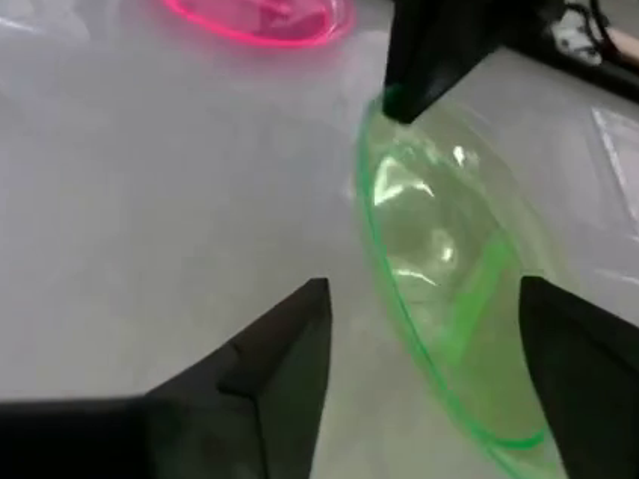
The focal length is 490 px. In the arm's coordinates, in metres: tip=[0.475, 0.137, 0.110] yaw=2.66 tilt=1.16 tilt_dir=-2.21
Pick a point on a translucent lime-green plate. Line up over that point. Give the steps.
Translucent lime-green plate: at (456, 239)
Spot straight below the gripper: (312, 469)
Offset right in the picture ≈ 0.074 m
Offset up in the picture ≈ 0.136 m
Picture right, in the arm's axes = (cos(yaw), sin(yaw)) = (cos(2.66), sin(2.66)) = (-0.886, 0.463)
Picture up, in the arm's axes = (-sin(yaw), cos(yaw)) = (-0.463, -0.886)
Move = offset right × picture right + offset up × picture up = 0.074 × (-0.886, 0.463) + 0.136 × (-0.463, -0.886) = (-0.129, -0.086) m
Target = tip + move = (0.475, 0.137) + (-0.129, -0.086) = (0.346, 0.051) m
Distance to move = √((-0.129)² + (-0.086)²) = 0.155 m
Already lined up (within 0.02 m)? 0.155 ≥ 0.02, so no
